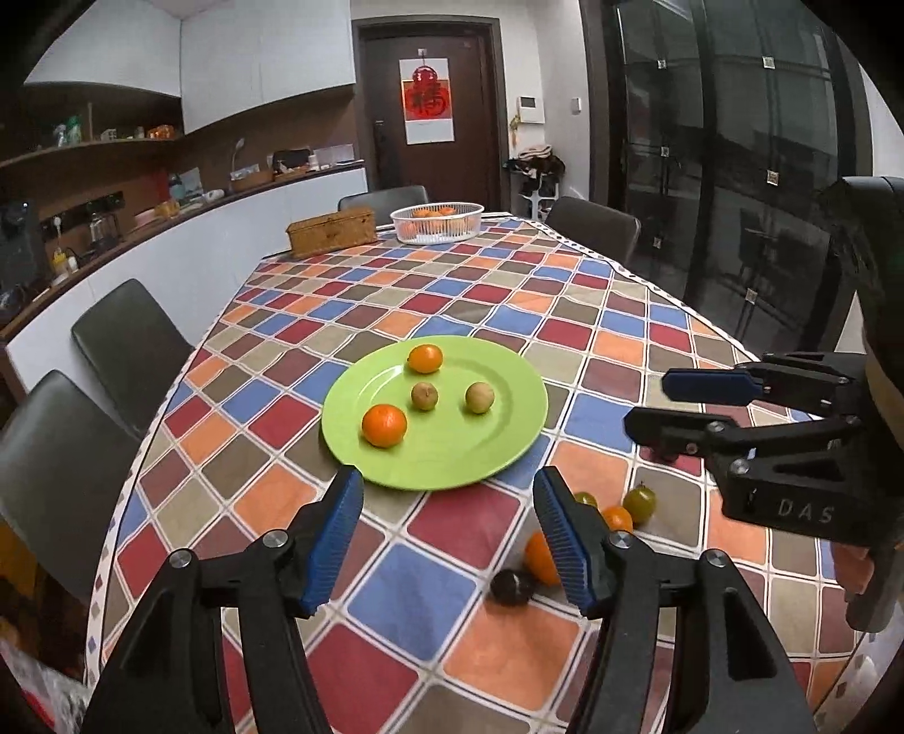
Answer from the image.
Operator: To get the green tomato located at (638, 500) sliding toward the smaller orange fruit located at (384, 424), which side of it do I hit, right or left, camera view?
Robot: right
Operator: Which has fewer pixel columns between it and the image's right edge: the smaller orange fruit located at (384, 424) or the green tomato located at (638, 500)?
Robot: the green tomato
